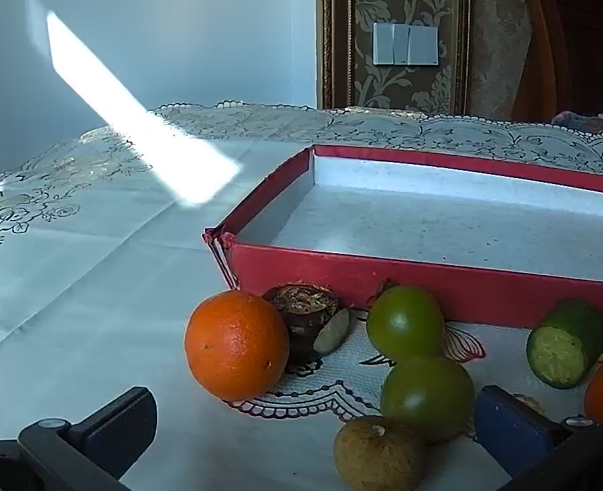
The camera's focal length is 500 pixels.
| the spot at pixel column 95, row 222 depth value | 35.6 centimeters. |
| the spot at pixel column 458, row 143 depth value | 55.8 centimeters. |
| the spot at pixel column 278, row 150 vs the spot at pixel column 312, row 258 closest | The spot at pixel column 312, row 258. |
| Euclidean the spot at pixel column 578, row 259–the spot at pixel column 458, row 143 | 29.7 centimeters. |
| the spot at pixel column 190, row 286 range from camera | 27.1 centimeters. |
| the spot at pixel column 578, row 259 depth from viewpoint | 29.0 centimeters. |
